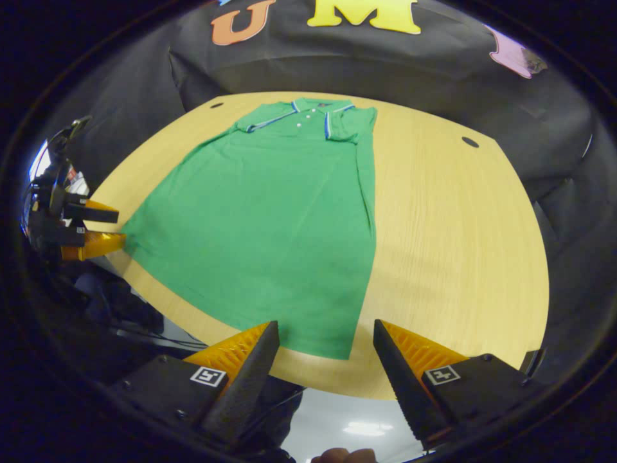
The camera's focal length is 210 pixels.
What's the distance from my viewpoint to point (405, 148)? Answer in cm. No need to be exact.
The distance between the lens and point (405, 148) is 34cm.

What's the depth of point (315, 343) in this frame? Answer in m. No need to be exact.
Looking through the camera, point (315, 343) is about 0.17m away.

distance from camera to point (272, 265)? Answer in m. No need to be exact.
The distance between the lens and point (272, 265) is 0.22m.

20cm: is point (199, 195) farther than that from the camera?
Yes

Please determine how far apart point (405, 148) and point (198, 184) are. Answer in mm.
The distance from point (405, 148) to point (198, 184) is 392mm.

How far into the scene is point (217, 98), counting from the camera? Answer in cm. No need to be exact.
The camera sees point (217, 98) at a depth of 68cm.

